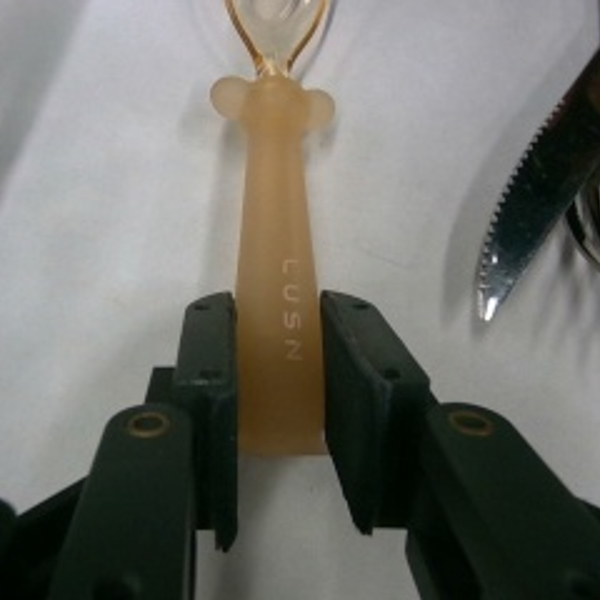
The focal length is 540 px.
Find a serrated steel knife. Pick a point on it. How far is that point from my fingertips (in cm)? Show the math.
Where the fingertips would meet: pixel (278, 336), depth ≈ 11.4 cm
Serrated steel knife: pixel (573, 138), depth ≈ 12.0 cm
Ahead = object depth - fingertip depth = 12.0 - 11.4 = 0.6 cm
Right of the fingertips ≈ 6.7 cm
Down from the fingertips ≈ -4.4 cm
Straight-line distance = sqrt(ahead^2 + right^2 + down^2) = sqrt(0.6^2 + 6.7^2 + (-4.4)^2) = 8.0 cm
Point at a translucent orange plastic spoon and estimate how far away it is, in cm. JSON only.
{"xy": [278, 111], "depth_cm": 10.6}
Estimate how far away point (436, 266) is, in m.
0.121
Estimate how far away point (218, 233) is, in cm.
12.1
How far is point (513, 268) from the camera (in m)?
0.115
